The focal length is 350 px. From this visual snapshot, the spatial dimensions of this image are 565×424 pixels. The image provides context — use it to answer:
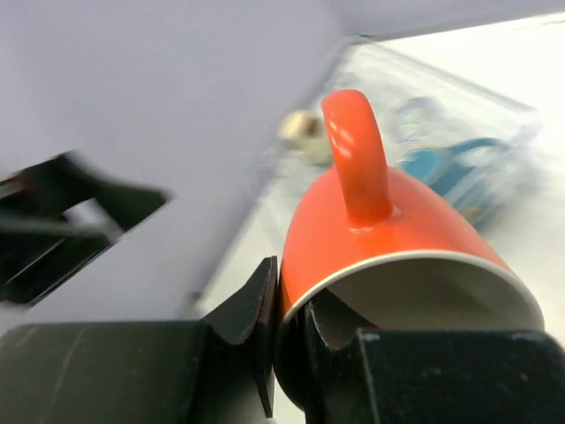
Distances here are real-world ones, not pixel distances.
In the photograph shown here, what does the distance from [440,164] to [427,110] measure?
0.314 feet

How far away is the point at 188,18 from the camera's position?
2.070ft

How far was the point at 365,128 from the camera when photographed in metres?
0.087

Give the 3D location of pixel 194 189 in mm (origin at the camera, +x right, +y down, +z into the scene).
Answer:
(-202, -60, 740)

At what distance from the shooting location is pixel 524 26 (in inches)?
19.15

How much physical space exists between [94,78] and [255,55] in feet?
1.015

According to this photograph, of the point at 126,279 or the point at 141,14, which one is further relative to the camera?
the point at 126,279

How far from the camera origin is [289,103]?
788mm

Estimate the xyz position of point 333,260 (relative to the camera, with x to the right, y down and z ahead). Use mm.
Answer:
(12, 11, 94)

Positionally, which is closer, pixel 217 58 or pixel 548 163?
pixel 548 163

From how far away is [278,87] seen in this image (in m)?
0.764

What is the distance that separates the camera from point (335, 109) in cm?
8.9

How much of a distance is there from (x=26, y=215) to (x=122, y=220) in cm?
7.8

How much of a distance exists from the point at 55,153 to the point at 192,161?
24.0 centimetres

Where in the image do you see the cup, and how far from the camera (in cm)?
(388, 248), 8.8 cm

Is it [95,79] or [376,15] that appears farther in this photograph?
[376,15]

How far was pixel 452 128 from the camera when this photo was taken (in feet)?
1.640

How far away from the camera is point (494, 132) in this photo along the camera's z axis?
44.7cm
